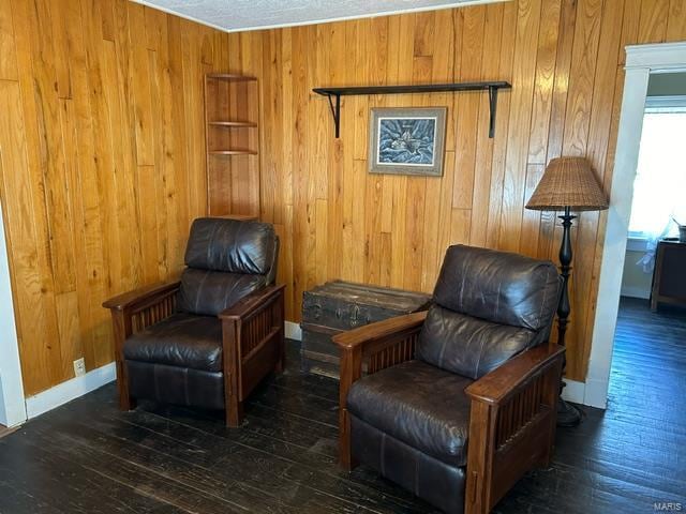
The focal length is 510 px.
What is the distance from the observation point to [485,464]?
6.14ft

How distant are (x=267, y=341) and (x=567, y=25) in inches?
98.2

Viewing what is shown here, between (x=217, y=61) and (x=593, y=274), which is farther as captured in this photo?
(x=217, y=61)

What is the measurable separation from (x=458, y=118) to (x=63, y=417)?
2896mm

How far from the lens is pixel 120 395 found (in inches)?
113

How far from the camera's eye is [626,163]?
277 cm

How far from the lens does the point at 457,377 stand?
92.0 inches

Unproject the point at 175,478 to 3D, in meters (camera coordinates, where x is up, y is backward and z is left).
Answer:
(-1.01, -2.31, 0.76)

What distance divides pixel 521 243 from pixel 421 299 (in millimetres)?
712

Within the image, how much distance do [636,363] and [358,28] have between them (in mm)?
3085

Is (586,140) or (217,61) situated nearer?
(586,140)

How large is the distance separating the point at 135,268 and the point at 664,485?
316cm

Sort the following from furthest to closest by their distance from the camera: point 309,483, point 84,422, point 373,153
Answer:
point 373,153, point 84,422, point 309,483

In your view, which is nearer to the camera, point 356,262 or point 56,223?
point 56,223

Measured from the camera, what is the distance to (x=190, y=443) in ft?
8.45

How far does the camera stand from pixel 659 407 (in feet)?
9.97

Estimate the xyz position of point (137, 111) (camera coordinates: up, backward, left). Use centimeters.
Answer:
(93, -324, 131)

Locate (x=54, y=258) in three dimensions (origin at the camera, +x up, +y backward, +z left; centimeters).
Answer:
(-1, -284, 161)

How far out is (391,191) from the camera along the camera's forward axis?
11.4 feet

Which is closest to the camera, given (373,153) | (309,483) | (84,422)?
(309,483)

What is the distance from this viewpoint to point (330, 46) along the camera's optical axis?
3.52 meters

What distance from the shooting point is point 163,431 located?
2.69m

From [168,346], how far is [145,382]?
28 centimetres
